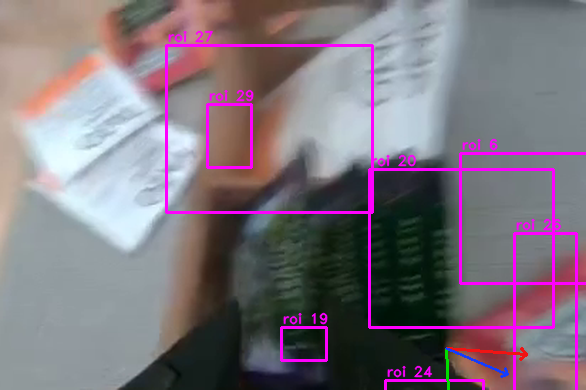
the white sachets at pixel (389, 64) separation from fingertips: 9.6cm.
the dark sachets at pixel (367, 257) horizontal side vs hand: Right.
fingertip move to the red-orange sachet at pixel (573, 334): 10.4cm to the right, 2.6cm down, 4.1cm forward.
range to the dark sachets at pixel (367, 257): 11.5cm.
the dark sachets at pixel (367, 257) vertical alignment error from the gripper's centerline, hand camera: 1.4cm up.
